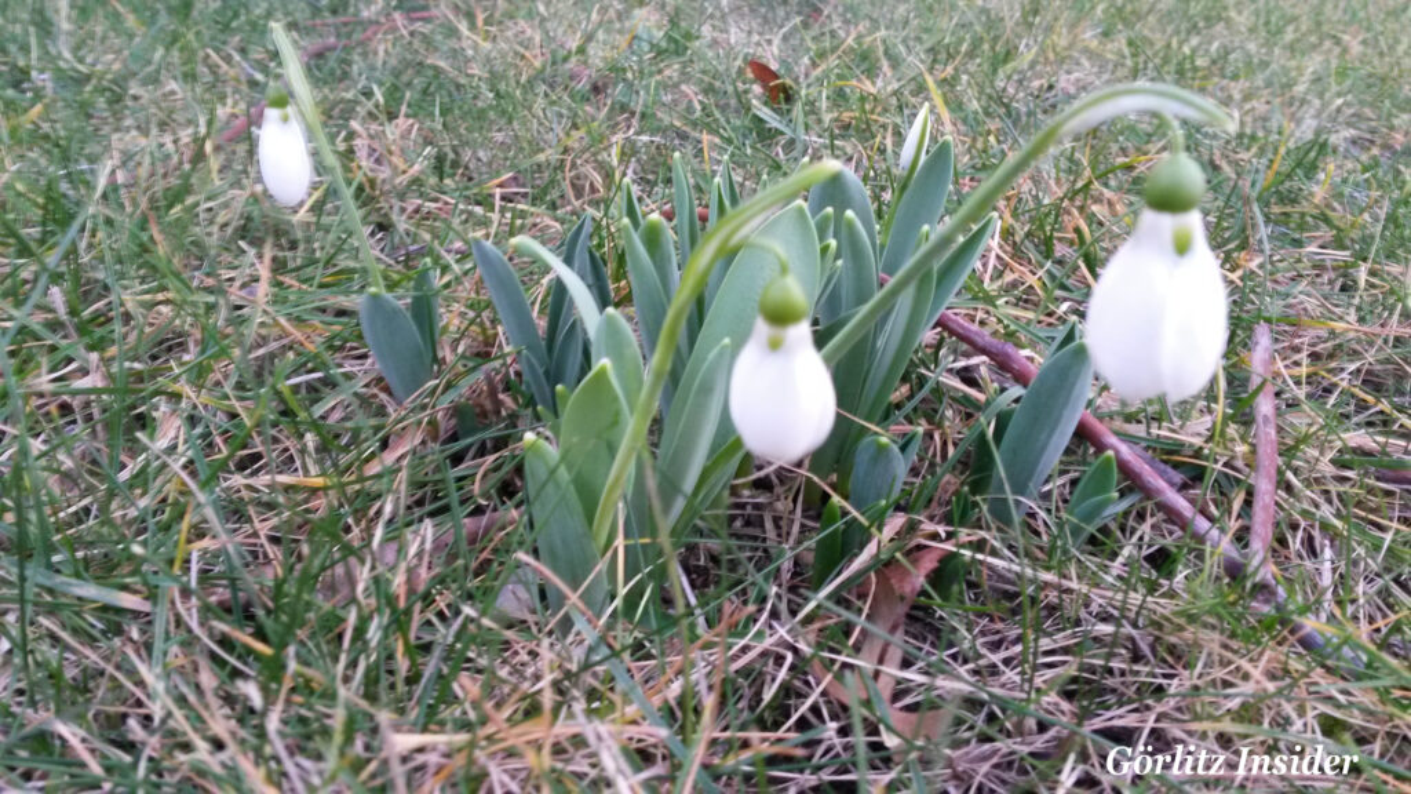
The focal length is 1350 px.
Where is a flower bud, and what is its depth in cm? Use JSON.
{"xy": [781, 381], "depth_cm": 19.0}
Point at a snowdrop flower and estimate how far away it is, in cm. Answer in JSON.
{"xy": [1160, 295], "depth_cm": 18.5}
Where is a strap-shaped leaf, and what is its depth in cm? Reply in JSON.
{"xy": [748, 292], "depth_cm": 25.5}
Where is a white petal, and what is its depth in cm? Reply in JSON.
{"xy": [1130, 313], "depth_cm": 18.6}
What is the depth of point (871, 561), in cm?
26.7
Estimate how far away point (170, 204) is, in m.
0.379
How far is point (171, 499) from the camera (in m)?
0.268
